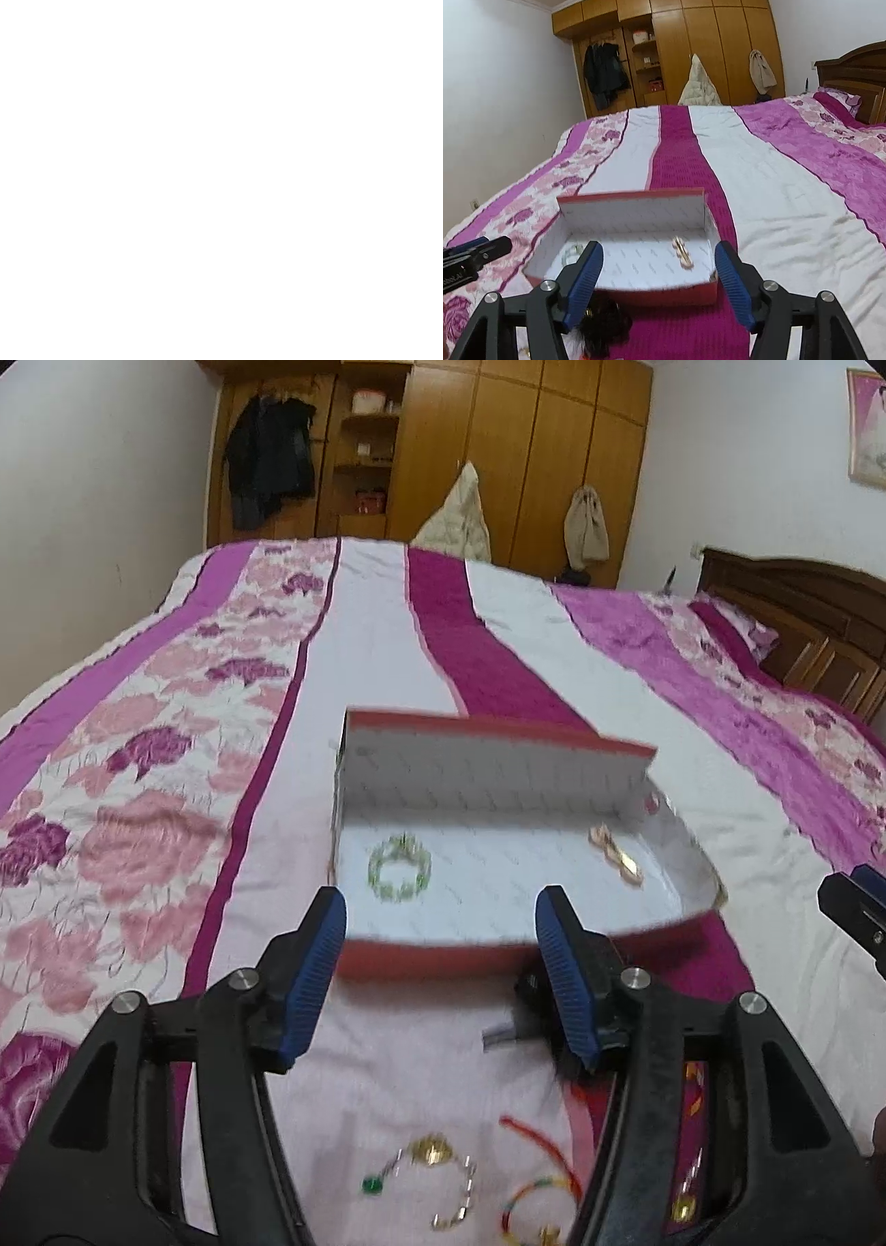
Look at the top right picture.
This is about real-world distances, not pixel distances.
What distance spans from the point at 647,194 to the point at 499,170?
6.075 feet

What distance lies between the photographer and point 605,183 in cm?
60.7

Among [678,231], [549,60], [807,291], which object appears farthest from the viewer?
[549,60]

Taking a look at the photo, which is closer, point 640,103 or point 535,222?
point 535,222

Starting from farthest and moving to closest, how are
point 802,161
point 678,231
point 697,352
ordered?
point 802,161
point 678,231
point 697,352

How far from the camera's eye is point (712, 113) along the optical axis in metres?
1.200

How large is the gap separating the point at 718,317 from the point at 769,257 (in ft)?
0.391

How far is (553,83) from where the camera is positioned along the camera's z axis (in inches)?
91.73

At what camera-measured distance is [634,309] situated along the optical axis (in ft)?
0.749

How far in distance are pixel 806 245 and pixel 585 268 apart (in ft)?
1.059

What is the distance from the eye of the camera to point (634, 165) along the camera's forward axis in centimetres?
73.1

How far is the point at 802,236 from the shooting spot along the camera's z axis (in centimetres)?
28.6

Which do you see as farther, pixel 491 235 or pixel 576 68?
pixel 576 68

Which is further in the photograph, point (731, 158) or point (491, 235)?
point (731, 158)

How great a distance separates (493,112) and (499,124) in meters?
0.144

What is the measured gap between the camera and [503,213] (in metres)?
0.509

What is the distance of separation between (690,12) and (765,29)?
97.6 cm

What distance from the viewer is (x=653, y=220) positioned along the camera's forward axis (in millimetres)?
370

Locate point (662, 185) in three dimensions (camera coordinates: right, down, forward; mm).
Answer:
(-4, 15, 544)

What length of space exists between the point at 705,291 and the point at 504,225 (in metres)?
0.525

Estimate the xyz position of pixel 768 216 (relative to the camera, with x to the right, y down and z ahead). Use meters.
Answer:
(0.195, 0.065, 0.356)

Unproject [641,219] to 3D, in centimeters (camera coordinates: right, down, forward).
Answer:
(-4.2, 6.9, 37.0)

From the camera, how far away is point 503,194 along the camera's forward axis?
67.5 cm
